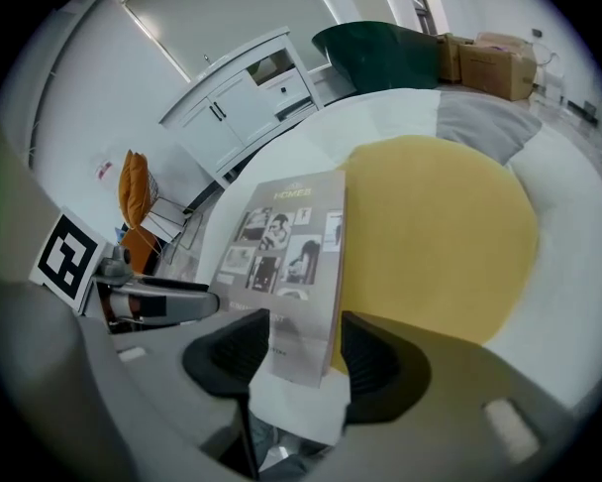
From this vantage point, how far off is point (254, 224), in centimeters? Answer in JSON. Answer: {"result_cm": 22}
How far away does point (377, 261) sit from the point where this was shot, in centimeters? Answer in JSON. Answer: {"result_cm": 16}
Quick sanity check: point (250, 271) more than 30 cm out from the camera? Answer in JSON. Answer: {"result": false}
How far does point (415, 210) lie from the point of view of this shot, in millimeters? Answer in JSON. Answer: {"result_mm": 142}
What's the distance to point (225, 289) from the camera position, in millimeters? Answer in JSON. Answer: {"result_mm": 176}
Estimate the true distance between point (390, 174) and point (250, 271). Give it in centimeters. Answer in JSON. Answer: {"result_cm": 23}
